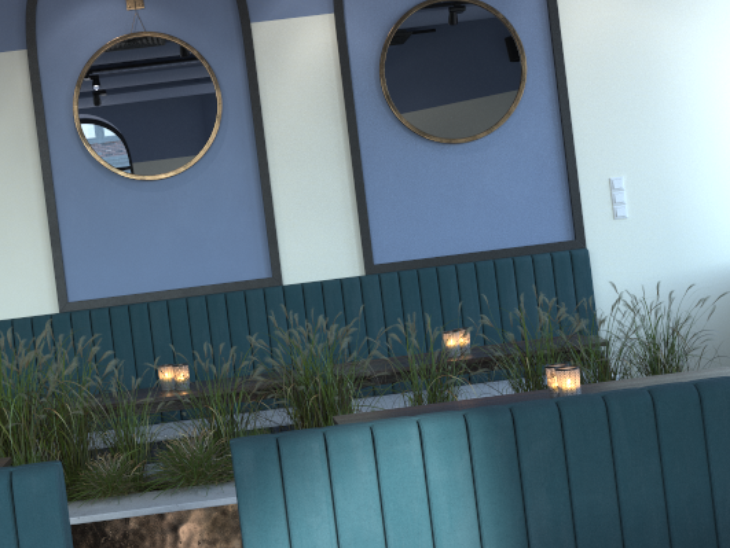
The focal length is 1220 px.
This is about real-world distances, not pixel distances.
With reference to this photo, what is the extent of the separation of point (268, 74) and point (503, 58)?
137 centimetres

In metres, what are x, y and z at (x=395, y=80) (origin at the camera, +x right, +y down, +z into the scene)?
(0.17, -1.12, 7.11)

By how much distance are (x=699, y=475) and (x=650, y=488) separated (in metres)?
0.12

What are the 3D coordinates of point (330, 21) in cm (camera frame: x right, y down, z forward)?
(-20, -146, 707)

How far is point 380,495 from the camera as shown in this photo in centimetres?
285

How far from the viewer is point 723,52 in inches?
290

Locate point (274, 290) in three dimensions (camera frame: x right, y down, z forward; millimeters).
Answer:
(-522, 95, 6980)

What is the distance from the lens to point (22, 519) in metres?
2.73

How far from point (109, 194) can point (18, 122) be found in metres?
0.66

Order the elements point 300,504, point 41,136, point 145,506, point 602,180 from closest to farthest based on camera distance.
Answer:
point 300,504
point 145,506
point 41,136
point 602,180

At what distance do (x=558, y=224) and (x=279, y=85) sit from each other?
182 centimetres

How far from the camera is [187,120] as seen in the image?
6.96 m

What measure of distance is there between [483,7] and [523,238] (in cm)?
136

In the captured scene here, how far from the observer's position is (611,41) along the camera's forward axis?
7283 millimetres

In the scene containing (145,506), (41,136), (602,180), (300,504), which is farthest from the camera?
(602,180)

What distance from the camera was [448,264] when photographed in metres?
7.16

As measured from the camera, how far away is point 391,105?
279 inches

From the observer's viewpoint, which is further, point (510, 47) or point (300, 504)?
point (510, 47)

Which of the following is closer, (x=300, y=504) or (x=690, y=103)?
(x=300, y=504)

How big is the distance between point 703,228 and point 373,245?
1.94 metres

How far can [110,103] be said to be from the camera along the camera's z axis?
690cm

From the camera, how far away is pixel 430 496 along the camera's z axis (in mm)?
2850

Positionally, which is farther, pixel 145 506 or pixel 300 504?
pixel 145 506
